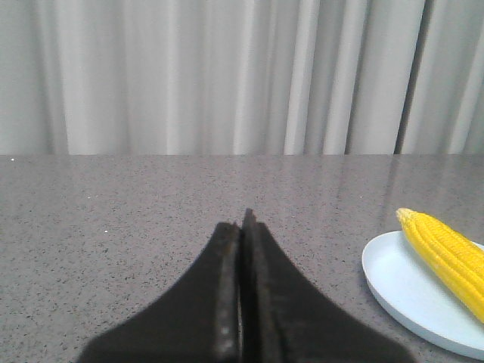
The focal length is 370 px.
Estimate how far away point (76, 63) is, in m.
0.64
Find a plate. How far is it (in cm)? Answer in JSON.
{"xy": [404, 285], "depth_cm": 38.9}
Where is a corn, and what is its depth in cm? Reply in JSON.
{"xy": [456, 260], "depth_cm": 37.0}
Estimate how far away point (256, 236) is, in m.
0.10
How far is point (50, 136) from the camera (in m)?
0.71
